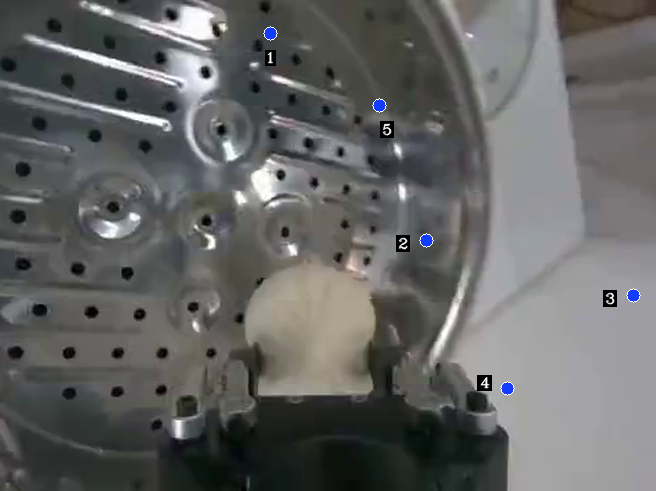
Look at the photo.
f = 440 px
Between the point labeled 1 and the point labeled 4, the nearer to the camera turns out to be the point labeled 1.
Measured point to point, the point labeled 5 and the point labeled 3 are 0.47 metres apart.
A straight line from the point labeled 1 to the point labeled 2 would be 0.16 metres long.
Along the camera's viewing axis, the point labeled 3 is 0.56 metres out.
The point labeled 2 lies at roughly 0.28 metres from the camera.
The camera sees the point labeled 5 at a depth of 0.28 metres.
